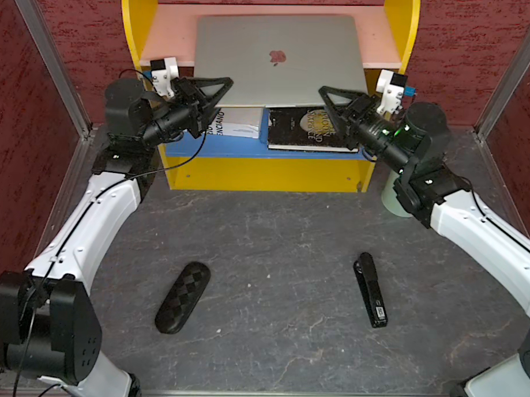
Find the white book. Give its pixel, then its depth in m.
(233, 129), 0.998 m
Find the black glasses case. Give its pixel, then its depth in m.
(185, 293), 0.875 m
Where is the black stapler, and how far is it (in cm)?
(365, 265), 90.1 cm
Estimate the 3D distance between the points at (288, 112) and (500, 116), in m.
0.636
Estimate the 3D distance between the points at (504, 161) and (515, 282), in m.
0.809
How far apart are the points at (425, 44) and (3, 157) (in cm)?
102.0
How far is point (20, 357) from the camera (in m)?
0.452
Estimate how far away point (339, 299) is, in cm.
90.5
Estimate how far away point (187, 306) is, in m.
0.871
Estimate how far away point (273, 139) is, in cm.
98.3
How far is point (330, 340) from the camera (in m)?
0.855
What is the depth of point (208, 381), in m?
0.802
